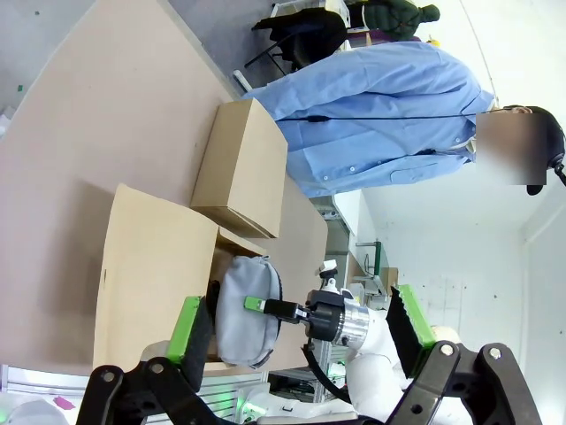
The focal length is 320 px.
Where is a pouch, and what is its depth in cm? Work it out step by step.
Location: (243, 310)
Opposite edges: (246, 365), (250, 258)
Span in pixels = √((250 - 246)² + (365 - 258)²) = 107 px
True span ≈ 20.2 cm
Distance = focal length × true span / span in pixels = 320 × 20.2 / 107 = 60.4 cm
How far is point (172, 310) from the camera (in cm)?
42.3
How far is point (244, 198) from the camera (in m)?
0.587
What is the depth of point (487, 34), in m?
1.855
